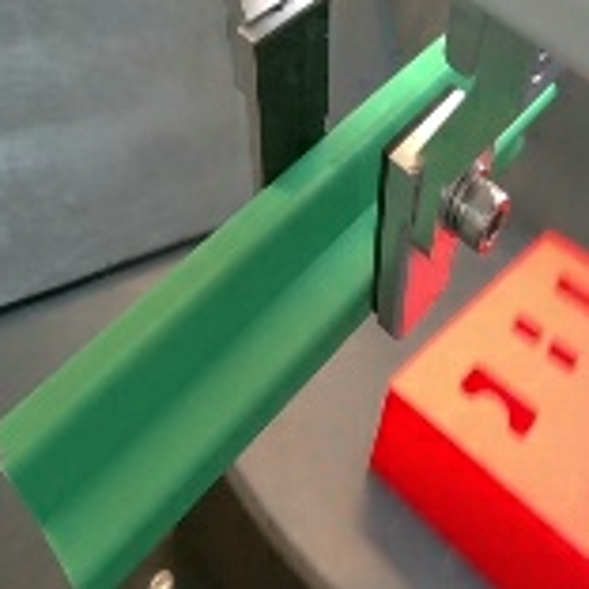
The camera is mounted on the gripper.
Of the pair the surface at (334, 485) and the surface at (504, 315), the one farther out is the surface at (504, 315).
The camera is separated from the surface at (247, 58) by 13 cm.
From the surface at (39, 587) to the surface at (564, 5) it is 27 cm.
